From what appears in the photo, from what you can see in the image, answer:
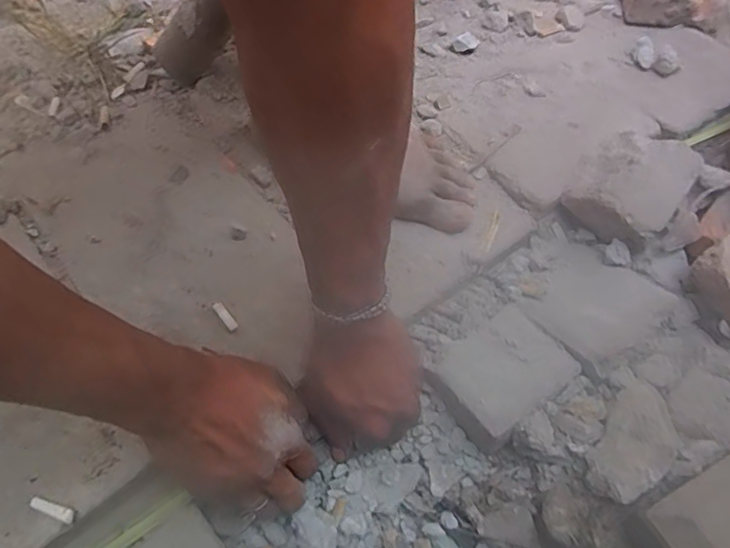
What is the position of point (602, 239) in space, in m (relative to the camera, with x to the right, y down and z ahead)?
(0.228, -0.034, 0.540)

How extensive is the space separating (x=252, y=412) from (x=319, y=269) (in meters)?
0.112

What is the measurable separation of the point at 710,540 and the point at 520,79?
476mm

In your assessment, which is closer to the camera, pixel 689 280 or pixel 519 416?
pixel 519 416

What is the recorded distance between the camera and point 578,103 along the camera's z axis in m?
0.610

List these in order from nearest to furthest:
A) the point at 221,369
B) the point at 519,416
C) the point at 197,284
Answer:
1. the point at 221,369
2. the point at 519,416
3. the point at 197,284

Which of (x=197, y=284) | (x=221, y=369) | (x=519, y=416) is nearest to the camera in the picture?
(x=221, y=369)

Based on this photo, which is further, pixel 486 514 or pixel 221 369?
pixel 486 514

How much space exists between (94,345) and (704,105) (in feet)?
2.105

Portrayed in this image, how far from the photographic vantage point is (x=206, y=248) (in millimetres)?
521

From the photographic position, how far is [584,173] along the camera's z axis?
0.540 metres

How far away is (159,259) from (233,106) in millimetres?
205

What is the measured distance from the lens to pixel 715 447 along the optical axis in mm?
426

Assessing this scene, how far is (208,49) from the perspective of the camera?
59.9cm

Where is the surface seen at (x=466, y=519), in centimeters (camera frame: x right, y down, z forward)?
(8.8, 21.3, 49.0)

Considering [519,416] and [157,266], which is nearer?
[519,416]

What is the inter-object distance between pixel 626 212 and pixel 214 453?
393 millimetres

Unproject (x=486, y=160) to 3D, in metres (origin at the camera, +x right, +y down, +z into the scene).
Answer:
(0.125, -0.117, 0.581)

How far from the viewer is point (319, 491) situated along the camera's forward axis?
46.5 cm

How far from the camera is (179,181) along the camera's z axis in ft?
1.862

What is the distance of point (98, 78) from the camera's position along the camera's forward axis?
0.654m

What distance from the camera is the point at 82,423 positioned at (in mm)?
428

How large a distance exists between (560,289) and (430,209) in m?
0.142
